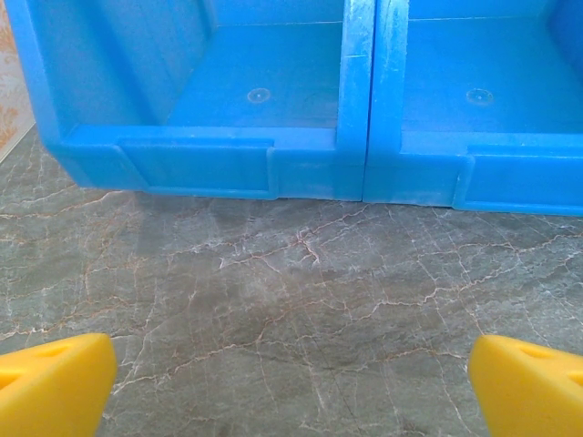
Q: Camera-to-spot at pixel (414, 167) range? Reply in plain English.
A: The camera is separated from the spot at pixel (414, 167) by 14.8 cm.
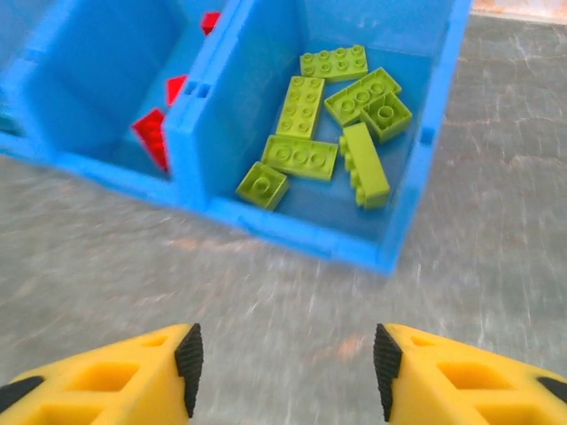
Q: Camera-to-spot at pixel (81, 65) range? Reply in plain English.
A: The camera is separated from the spot at pixel (81, 65) by 29.8 cm.
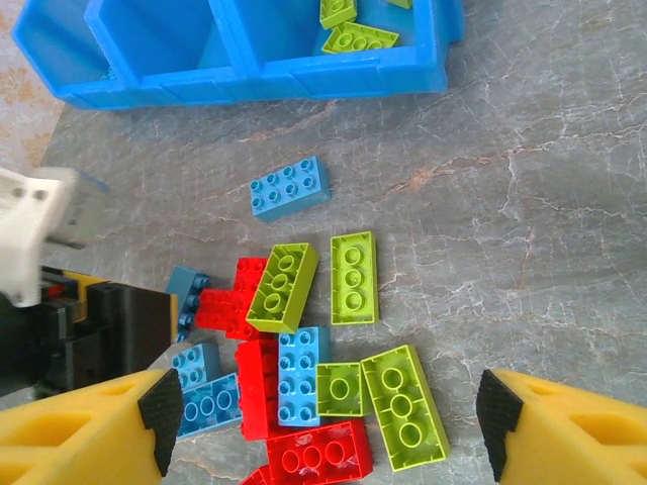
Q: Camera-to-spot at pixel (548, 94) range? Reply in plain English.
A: The camera is separated from the spot at pixel (548, 94) by 26.5 cm.
